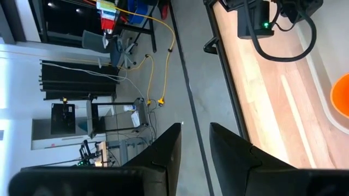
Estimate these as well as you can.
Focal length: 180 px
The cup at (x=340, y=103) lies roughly 13.6 inches from the fingertips.
